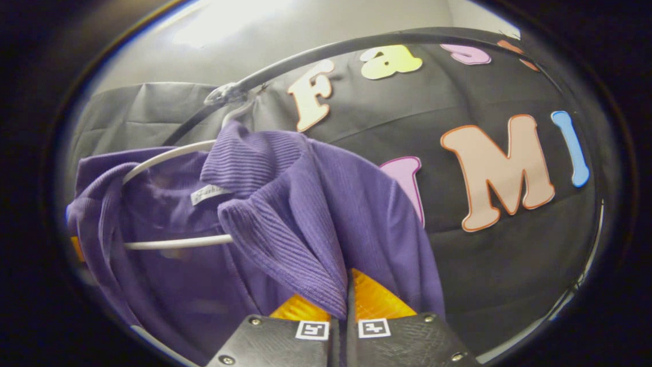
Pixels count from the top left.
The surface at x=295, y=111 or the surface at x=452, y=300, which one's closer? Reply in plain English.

The surface at x=452, y=300 is the nearer one.

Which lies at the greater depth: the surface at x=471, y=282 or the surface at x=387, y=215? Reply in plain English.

The surface at x=471, y=282 sits farther back.

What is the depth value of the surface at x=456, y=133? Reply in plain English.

Roughly 36.5 cm.

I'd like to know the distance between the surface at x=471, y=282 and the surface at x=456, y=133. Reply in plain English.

Roughly 45.8 cm.

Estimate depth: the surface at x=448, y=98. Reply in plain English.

The depth is 39.5 cm.

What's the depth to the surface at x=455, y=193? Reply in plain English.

The depth is 37.3 cm.

